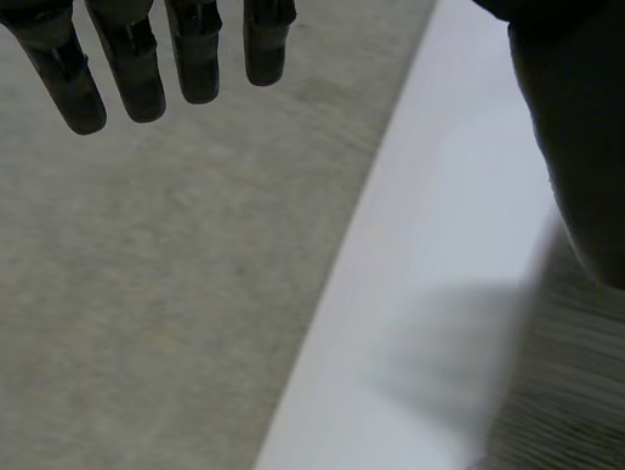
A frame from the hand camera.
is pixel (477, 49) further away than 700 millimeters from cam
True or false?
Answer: False
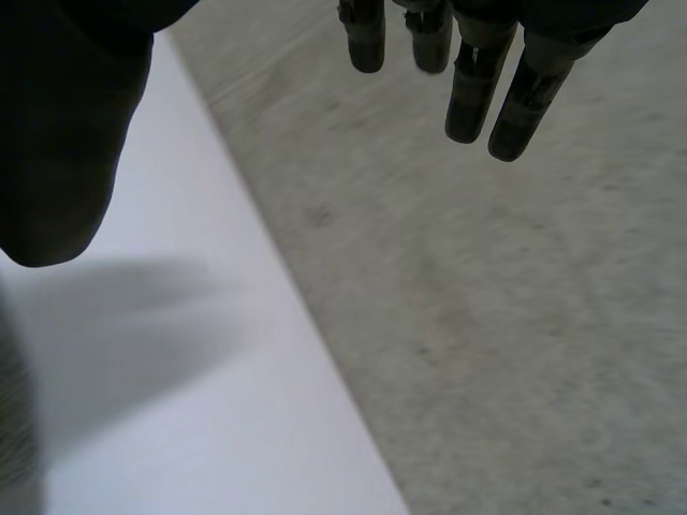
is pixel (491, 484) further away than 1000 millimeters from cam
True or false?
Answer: False
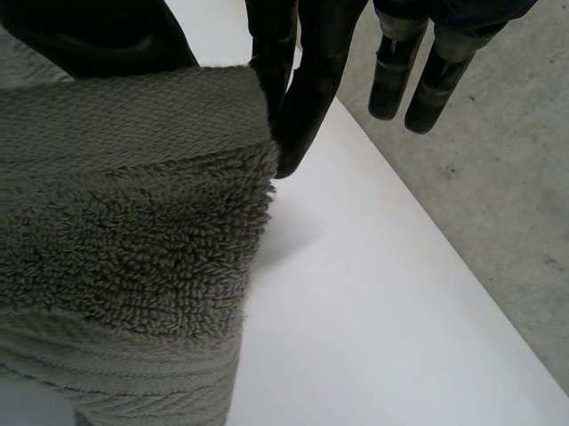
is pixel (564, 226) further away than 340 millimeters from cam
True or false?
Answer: True
